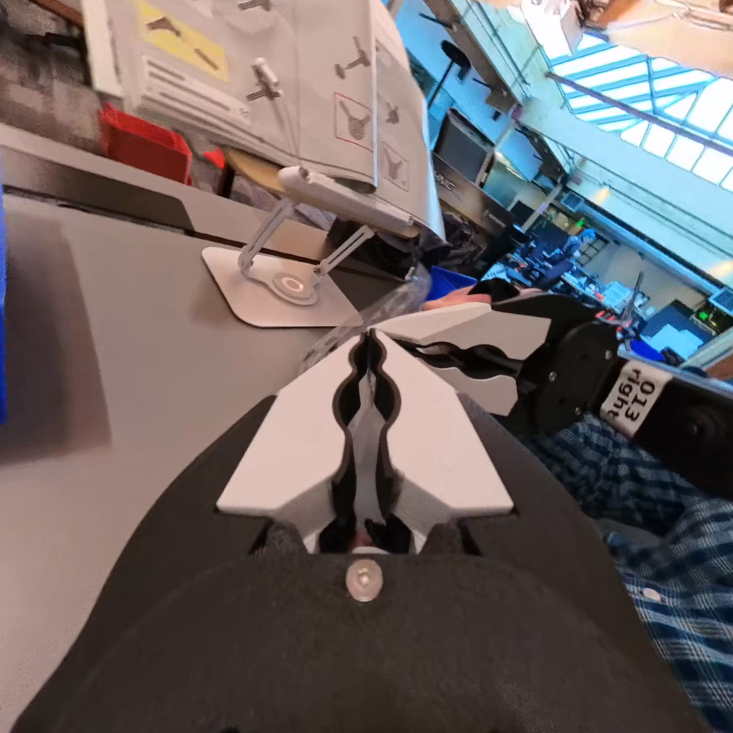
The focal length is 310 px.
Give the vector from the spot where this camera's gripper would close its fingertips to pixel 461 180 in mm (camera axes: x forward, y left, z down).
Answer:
(512, -205, -386)

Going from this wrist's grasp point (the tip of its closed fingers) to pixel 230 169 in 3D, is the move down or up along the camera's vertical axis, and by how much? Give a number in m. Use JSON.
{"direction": "up", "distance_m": 1.138}

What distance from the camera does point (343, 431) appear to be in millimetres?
81

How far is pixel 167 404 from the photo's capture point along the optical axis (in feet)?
0.849

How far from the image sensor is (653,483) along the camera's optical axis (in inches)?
13.29

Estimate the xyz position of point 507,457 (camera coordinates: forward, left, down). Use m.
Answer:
(0.074, -0.034, 0.022)

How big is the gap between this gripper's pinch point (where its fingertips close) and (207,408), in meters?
0.197

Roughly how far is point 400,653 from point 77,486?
0.243 meters

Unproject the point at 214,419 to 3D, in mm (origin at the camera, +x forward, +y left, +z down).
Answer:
(272, 135, 47)

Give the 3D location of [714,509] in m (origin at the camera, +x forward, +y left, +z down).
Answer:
(0.291, -0.330, 0.135)

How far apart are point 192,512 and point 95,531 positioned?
0.618 feet

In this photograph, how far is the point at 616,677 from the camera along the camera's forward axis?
0.131ft

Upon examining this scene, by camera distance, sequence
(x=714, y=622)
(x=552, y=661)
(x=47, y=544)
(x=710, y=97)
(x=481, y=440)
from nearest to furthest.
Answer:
(x=552, y=661) → (x=481, y=440) → (x=47, y=544) → (x=714, y=622) → (x=710, y=97)

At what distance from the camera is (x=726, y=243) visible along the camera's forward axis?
475.3cm

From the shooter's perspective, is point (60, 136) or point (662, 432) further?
point (60, 136)

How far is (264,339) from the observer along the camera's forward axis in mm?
377

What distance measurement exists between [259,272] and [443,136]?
2.200 feet

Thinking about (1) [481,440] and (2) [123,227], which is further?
(2) [123,227]

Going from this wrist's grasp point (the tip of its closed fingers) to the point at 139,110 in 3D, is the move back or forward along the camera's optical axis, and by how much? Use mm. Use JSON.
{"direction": "forward", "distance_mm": 65}

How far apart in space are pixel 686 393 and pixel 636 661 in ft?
0.524

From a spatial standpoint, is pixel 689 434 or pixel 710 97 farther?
pixel 710 97

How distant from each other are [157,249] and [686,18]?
5.354 m

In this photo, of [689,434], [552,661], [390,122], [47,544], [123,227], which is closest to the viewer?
[552,661]

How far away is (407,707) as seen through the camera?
38 mm

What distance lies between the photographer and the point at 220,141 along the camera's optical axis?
0.256 metres

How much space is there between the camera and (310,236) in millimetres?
686

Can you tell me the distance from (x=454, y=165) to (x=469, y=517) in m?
1.048
